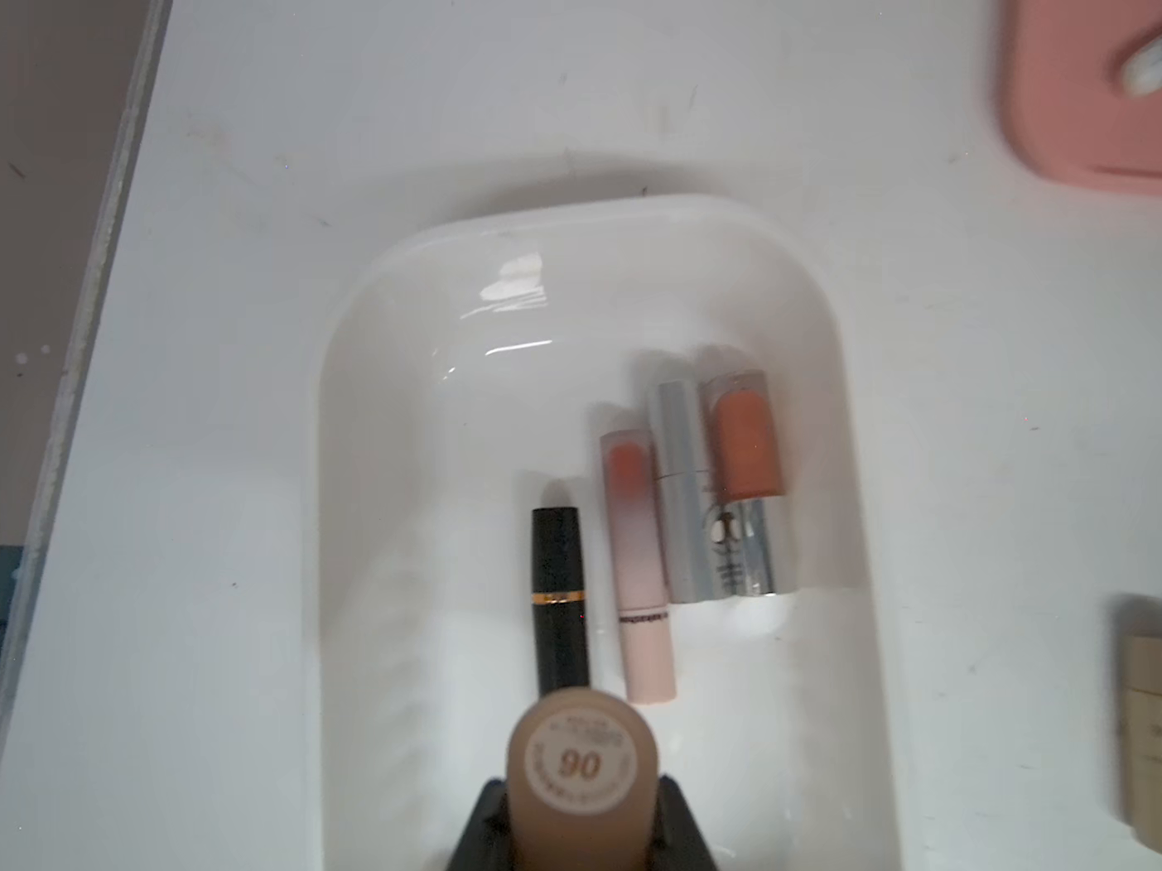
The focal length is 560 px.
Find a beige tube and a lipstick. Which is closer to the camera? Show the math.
Beige tube: pixel (582, 750), depth ≈ 7.5 cm
Lipstick: pixel (626, 446), depth ≈ 20.3 cm
Depths: 7.5 < 20.3
Closer to the camera: beige tube
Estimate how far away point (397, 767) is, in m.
0.193
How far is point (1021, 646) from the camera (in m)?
0.200
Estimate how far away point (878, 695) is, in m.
0.145
